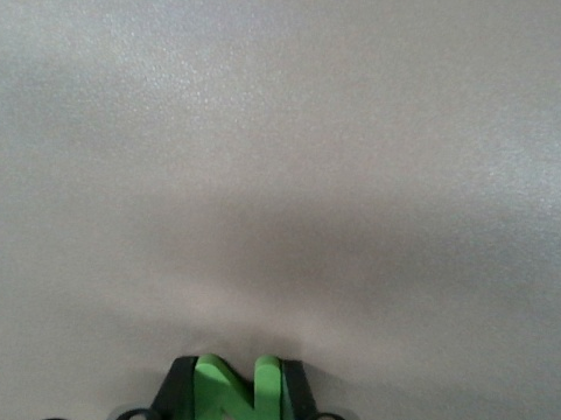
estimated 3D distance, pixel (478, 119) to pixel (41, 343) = 0.164 m
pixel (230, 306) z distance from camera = 0.151 m
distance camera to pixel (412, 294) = 0.149 m
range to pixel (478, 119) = 0.141 m
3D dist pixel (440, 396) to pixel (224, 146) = 0.111 m
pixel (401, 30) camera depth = 0.139 m
